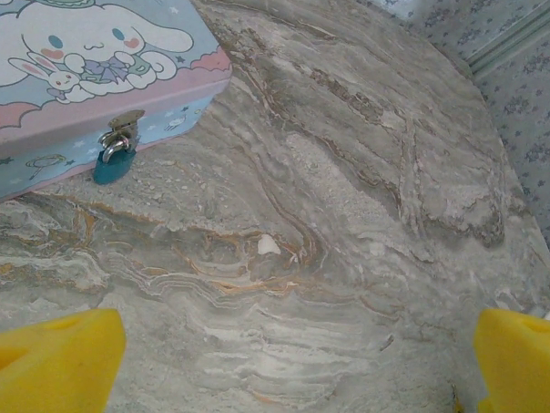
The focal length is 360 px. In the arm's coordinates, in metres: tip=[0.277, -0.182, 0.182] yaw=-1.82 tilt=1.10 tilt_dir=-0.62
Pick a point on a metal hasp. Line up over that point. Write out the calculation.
Metal hasp: pixel (123, 126)
Spot straight below the gripper: (139, 370)
Gap right in the picture ≈ -0.050 m
Gap up in the picture ≈ 0.123 m
Picture right, in the arm's axes = (cos(yaw), sin(yaw)) = (cos(-1.82), sin(-1.82)) = (-0.247, -0.969)
Picture up, in the arm's axes = (-sin(yaw), cos(yaw)) = (0.969, -0.247)
Move = gap right × picture right + gap up × picture up = -0.050 × (-0.247, -0.969) + 0.123 × (0.969, -0.247) = (0.132, 0.018) m
Goal = tip + move = (0.277, -0.182) + (0.132, 0.018) = (0.409, -0.164) m
Distance to move = √(0.132² + 0.018²) = 0.133 m
Lined up before the move (within 0.02 m)? 0.133 ≥ 0.02, so no
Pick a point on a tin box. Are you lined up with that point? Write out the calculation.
Tin box: pixel (80, 57)
Spot straight below the gripper: (139, 370)
Gap right in the picture ≈ -0.080 m
Gap up in the picture ≈ 0.142 m
Picture right, in the arm's axes = (cos(yaw), sin(yaw)) = (cos(-1.82), sin(-1.82)) = (-0.247, -0.969)
Picture up, in the arm's axes = (-sin(yaw), cos(yaw)) = (0.969, -0.247)
Move = gap right × picture right + gap up × picture up = -0.080 × (-0.247, -0.969) + 0.142 × (0.969, -0.247) = (0.157, 0.042) m
Goal = tip + move = (0.277, -0.182) + (0.157, 0.042) = (0.434, -0.140) m
Distance to move = √(0.157² + 0.042²) = 0.163 m
Lined up (within 0.02 m)? 0.163 ≥ 0.02, so no
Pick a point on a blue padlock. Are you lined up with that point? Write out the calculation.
Blue padlock: pixel (114, 166)
Spot straight below the gripper: (139, 370)
Gap right in the picture ≈ -0.047 m
Gap up in the picture ≈ 0.116 m
Picture right, in the arm's axes = (cos(yaw), sin(yaw)) = (cos(-1.82), sin(-1.82)) = (-0.247, -0.969)
Picture up, in the arm's axes = (-sin(yaw), cos(yaw)) = (0.969, -0.247)
Move = gap right × picture right + gap up × picture up = -0.047 × (-0.247, -0.969) + 0.116 × (0.969, -0.247) = (0.124, 0.017) m
Goal = tip + move = (0.277, -0.182) + (0.124, 0.017) = (0.401, -0.165) m
Distance to move = √(0.124² + 0.017²) = 0.125 m
Lined up (within 0.02 m)? 0.125 ≥ 0.02, so no
